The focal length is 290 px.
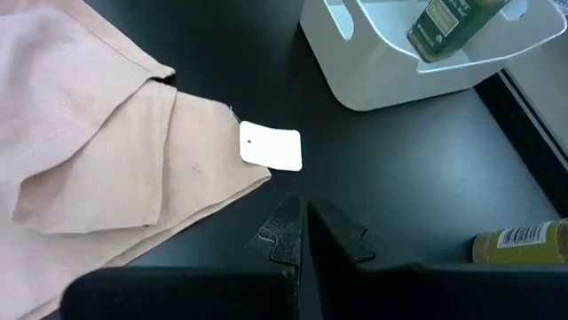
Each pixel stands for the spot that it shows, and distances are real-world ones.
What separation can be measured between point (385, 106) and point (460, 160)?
0.085 m

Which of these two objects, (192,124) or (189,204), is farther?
(192,124)

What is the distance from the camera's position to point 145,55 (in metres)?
0.226

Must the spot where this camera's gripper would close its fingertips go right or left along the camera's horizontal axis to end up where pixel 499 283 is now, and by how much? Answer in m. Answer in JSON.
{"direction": "right", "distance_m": 0.016}

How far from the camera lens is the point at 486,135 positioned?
28.2cm

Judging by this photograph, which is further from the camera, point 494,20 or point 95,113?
point 494,20

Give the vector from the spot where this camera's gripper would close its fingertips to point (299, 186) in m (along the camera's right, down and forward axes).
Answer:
(0.002, 0.003, 0.107)

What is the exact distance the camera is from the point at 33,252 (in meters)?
0.157

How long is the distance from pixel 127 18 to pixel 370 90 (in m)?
0.210

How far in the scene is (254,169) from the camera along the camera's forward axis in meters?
0.207

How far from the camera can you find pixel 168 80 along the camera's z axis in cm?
22.5

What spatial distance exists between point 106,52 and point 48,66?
42mm

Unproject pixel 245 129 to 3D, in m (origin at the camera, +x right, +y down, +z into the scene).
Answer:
(-0.028, -0.021, 0.217)

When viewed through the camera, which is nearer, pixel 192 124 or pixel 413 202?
pixel 192 124

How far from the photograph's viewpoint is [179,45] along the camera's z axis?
24.1cm

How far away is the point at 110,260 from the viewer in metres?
0.165

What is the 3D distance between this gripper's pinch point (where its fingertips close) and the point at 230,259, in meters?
0.100

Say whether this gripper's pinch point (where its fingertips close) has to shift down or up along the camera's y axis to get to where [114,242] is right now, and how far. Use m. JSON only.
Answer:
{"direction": "down", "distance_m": 0.030}

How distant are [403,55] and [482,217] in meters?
0.160

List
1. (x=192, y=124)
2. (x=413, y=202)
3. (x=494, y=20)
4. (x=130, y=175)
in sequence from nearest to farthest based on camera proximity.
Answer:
(x=130, y=175) → (x=192, y=124) → (x=413, y=202) → (x=494, y=20)

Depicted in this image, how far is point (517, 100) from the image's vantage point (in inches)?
11.29

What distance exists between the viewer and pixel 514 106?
289mm

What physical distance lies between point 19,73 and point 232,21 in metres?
0.163

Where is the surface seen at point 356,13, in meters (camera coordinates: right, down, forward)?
(0.049, -0.095, 0.191)

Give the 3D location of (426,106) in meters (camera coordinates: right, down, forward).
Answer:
(0.139, -0.049, 0.278)

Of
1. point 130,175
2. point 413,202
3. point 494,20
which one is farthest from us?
point 494,20

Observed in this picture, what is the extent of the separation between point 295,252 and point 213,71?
0.206 meters
